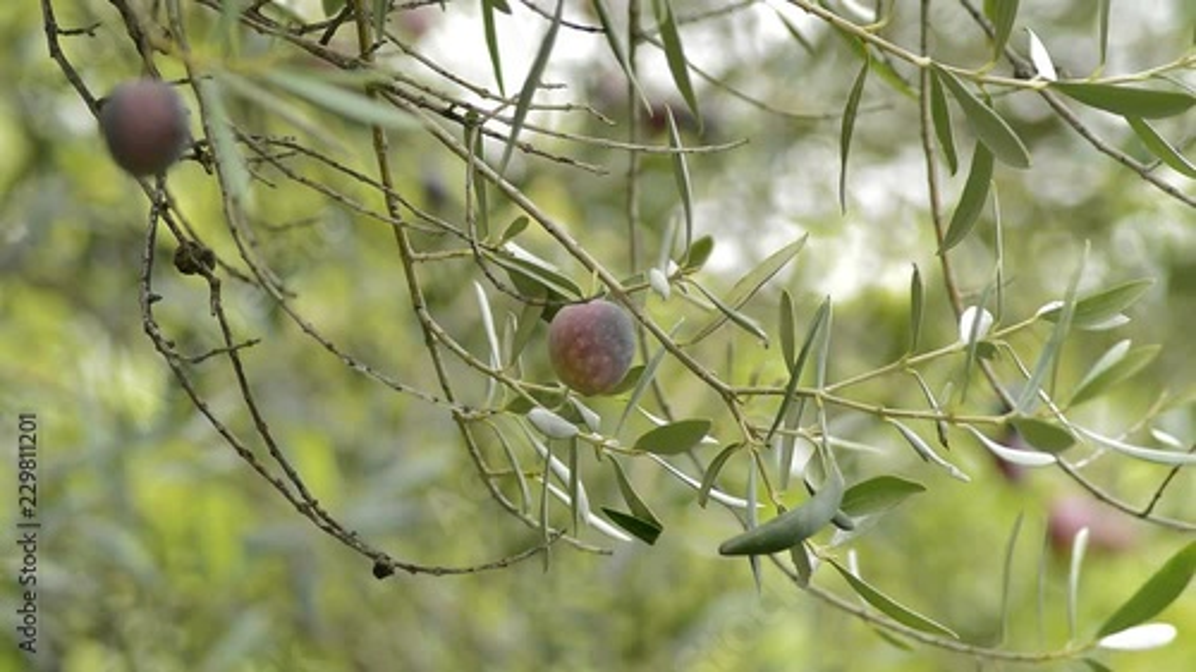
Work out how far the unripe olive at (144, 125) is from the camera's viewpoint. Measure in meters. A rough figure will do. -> The unripe olive at (144, 125) sits about 0.55 m away.
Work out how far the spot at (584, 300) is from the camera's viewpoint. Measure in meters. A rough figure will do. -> The spot at (584, 300) sits about 0.61 m away.
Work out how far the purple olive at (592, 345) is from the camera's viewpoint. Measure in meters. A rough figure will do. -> The purple olive at (592, 345) sits about 0.59 m away.
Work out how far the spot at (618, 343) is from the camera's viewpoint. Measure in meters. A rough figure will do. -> The spot at (618, 343) sits about 0.60 m away.
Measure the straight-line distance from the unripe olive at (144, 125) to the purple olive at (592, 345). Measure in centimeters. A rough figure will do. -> I'd say 11 cm.
